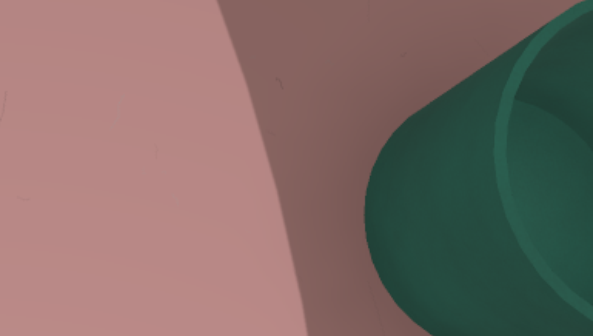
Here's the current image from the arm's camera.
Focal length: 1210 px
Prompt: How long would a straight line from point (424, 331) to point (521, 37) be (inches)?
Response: approximately 4.2 in

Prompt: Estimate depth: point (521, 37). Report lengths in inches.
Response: approximately 16.6 in

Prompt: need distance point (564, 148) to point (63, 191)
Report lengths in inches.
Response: approximately 6.5 in

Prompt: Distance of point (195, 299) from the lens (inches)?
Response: approximately 15.0 in

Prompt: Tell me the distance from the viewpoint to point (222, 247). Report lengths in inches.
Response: approximately 15.2 in

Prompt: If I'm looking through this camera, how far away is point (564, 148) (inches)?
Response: approximately 16.3 in

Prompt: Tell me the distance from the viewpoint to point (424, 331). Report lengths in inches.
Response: approximately 15.6 in

